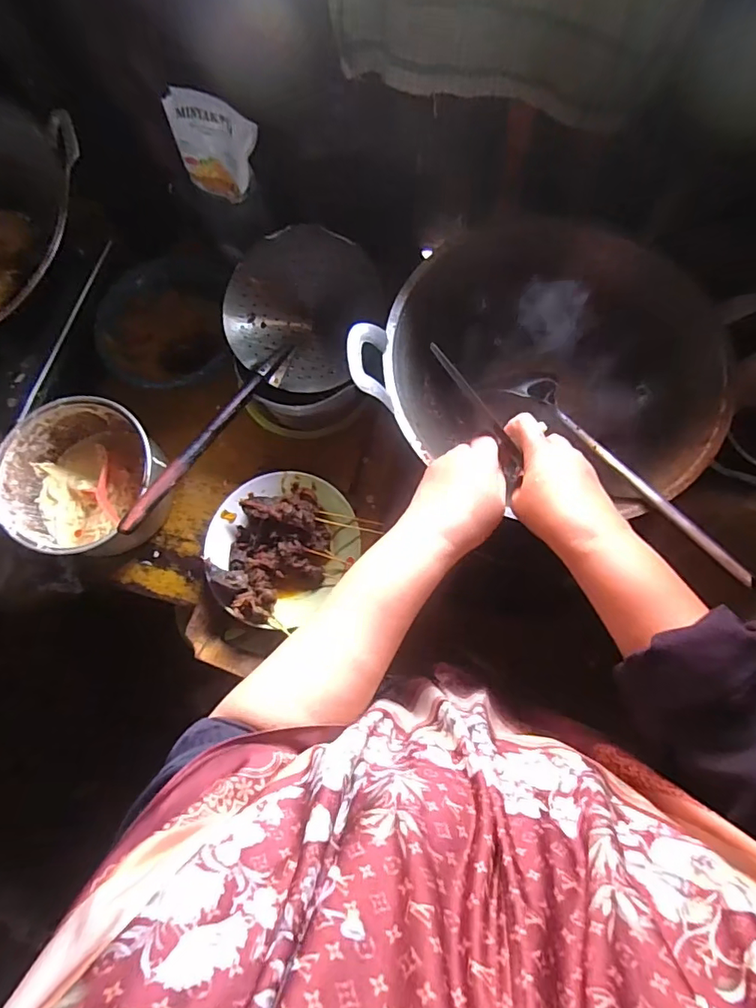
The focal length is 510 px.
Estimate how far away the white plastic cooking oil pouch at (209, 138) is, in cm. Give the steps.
Opposite edges: (209, 94), (210, 195)
True size ≈ 12.5 cm
Size in pixels = √((210 - 209)² + (195 - 94)²) = 101 px
Depth = focal length × true size / size in pixels = 510 × 12.5 / 101 = 63.1 cm
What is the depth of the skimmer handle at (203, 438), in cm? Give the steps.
Opposite edges: (289, 347), (119, 533)
True size ≈ 31.4 cm
Size in pixels = √((289 - 119)² + (533 - 347)²) = 252 px
Depth = focal length × true size / size in pixels = 510 × 31.4 / 252 = 63.5 cm
